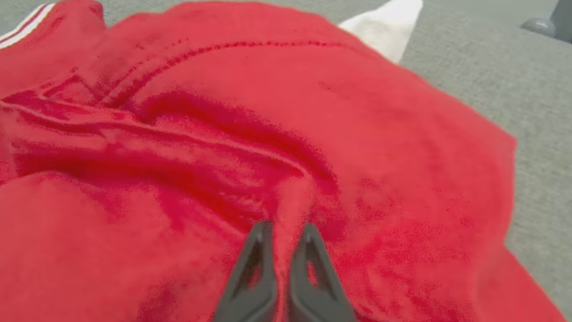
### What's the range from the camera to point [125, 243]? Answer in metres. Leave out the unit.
0.107

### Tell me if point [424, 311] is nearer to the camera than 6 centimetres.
No.

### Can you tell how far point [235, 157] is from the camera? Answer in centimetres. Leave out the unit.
11.6

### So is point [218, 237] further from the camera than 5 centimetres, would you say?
Yes.

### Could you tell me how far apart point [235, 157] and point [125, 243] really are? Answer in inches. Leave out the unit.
1.4

